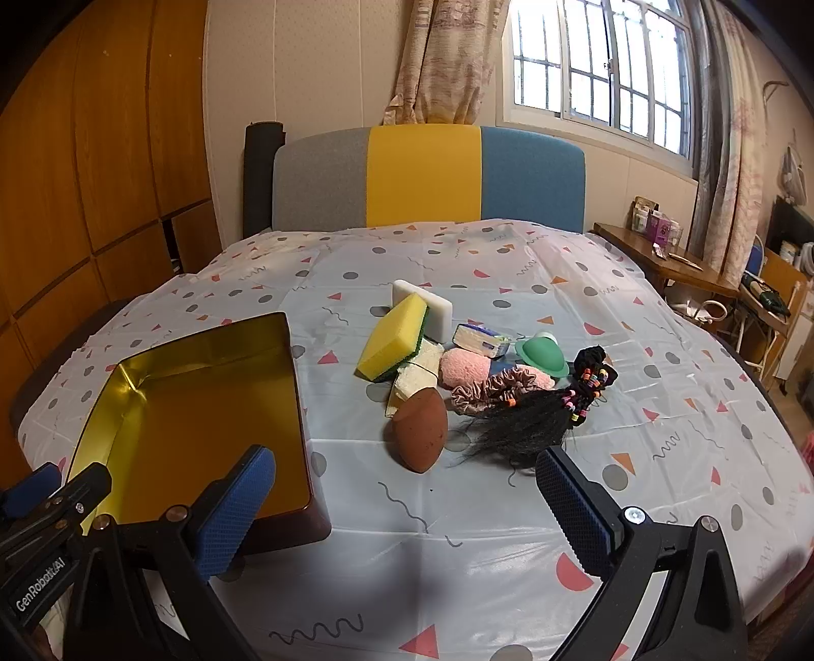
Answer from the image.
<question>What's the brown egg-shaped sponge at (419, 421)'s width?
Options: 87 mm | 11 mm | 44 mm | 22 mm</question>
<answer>44 mm</answer>
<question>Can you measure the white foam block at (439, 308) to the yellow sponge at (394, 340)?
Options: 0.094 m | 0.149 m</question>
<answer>0.094 m</answer>
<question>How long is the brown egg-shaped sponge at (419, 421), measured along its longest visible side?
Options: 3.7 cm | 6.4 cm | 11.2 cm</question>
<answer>6.4 cm</answer>
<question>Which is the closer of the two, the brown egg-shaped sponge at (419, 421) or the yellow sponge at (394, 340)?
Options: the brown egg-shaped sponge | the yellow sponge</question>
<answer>the brown egg-shaped sponge</answer>
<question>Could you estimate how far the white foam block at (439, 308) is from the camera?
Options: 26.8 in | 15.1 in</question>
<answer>15.1 in</answer>
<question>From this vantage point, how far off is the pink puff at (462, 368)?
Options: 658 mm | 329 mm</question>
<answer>329 mm</answer>
